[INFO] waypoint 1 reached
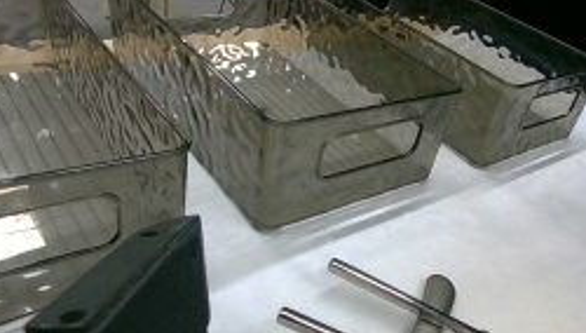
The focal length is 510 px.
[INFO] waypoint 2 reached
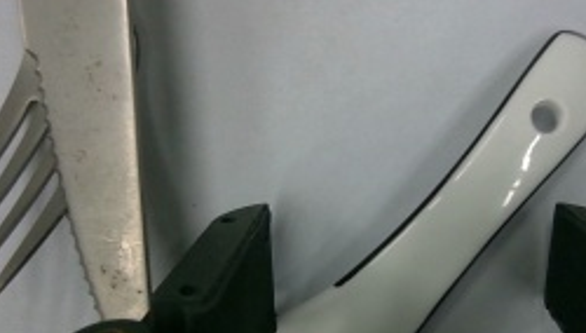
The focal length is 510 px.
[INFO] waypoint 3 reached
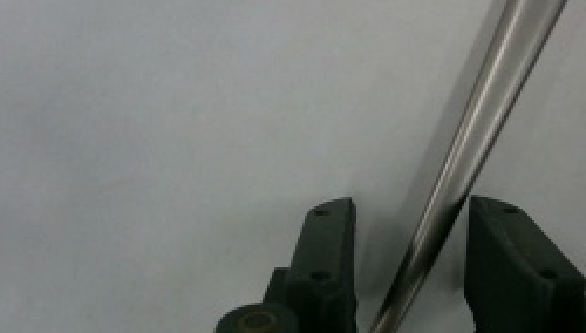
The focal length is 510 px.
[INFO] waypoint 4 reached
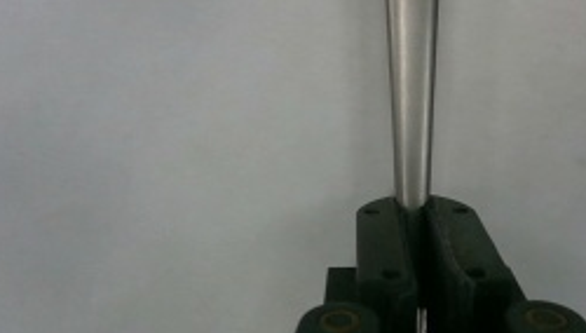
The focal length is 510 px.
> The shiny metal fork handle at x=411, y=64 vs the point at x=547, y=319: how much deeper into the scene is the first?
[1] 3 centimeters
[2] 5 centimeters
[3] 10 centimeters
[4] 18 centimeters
1
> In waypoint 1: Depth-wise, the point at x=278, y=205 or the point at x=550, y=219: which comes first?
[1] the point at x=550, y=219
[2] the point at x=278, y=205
2
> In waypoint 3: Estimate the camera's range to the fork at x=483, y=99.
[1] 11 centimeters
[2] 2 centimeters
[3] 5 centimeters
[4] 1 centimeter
1
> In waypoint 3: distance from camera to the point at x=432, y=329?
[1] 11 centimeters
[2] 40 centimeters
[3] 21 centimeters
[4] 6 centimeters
1
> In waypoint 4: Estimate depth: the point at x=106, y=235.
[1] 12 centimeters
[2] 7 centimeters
1
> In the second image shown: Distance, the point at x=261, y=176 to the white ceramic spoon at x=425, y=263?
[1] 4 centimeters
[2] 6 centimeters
1
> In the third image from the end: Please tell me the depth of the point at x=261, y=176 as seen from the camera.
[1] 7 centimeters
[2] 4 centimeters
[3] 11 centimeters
3
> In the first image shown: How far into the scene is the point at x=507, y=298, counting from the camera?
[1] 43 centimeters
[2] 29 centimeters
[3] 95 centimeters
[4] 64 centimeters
2
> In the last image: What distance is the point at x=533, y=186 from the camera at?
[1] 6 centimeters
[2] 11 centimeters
2
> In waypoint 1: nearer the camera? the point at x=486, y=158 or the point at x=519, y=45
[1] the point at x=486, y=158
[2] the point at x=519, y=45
1
